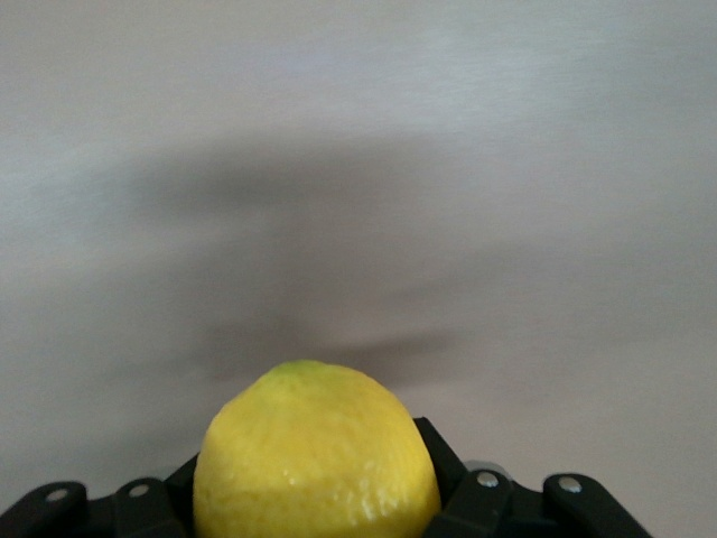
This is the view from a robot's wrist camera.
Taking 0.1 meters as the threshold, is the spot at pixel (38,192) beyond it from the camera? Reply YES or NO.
YES.

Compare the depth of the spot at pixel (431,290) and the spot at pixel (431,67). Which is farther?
spot at pixel (431,290)

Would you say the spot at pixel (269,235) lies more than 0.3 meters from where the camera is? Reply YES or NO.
NO.

